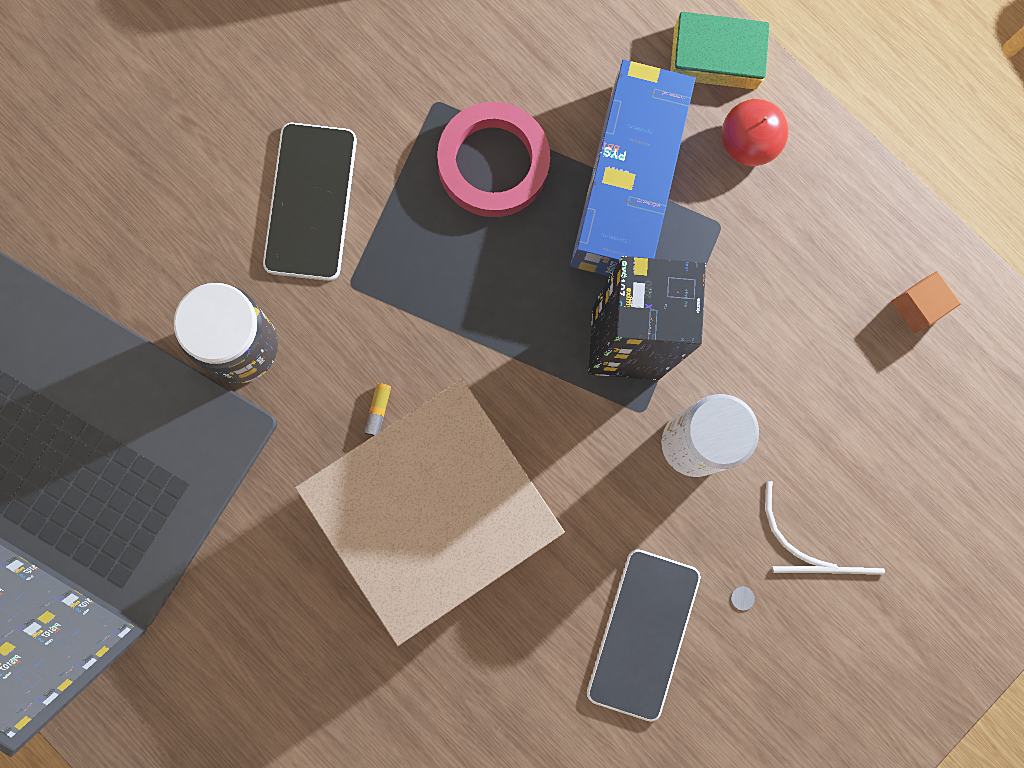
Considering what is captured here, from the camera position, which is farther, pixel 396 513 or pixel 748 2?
pixel 748 2

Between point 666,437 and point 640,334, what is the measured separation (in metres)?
0.190

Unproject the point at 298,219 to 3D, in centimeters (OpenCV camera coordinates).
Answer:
(-21.0, -16.2, 112.9)

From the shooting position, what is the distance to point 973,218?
6.841ft

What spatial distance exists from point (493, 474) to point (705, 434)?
0.190 m

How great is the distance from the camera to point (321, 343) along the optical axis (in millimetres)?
1121

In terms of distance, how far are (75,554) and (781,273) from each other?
2.407 ft

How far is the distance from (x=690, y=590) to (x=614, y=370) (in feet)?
0.729

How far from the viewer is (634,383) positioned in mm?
1130

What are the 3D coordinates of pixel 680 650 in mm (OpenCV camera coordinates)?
(161, 254, 1096)

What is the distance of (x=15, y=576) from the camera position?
1.031m

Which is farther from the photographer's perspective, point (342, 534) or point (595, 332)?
point (595, 332)

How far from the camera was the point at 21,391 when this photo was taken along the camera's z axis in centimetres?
108.6

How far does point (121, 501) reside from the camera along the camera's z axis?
3.532ft

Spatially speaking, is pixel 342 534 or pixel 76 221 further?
pixel 76 221

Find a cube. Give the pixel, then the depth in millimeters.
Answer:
(926, 302), 1116 millimeters

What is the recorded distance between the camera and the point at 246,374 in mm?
1069

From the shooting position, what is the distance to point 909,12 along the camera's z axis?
2.136 metres
